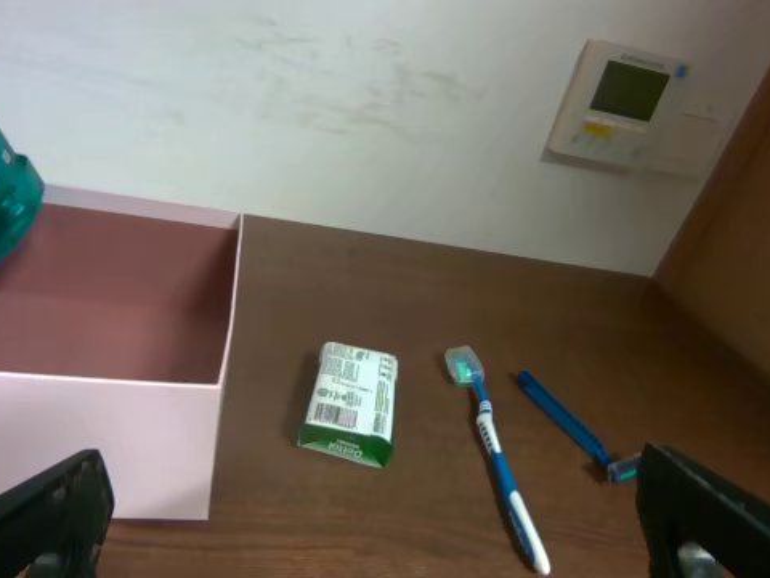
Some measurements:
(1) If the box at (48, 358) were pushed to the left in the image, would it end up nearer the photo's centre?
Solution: no
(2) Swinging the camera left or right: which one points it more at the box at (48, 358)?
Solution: left
